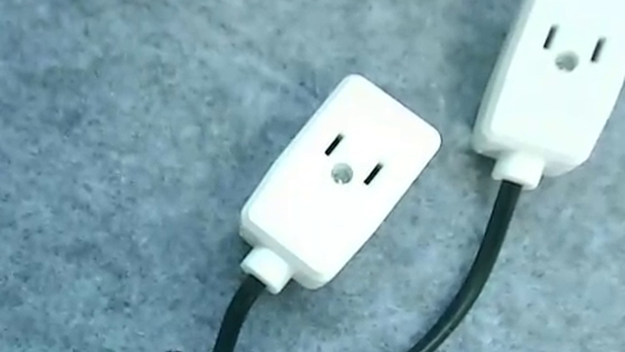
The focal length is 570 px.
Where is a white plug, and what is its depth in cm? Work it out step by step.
Position in the image: (346, 171)
Edges: (259, 278), (399, 104)
Size in pixels = √((399 − 259)² + (278 − 104)²) = 223 px
Physical size ≈ 5.8 cm
Depth = focal length × physical size ÷ size in pixels = 570 × 5.8 ÷ 223 = 14.8 cm
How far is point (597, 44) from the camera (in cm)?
15.2
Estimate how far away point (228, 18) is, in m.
0.169
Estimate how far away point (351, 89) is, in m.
0.149
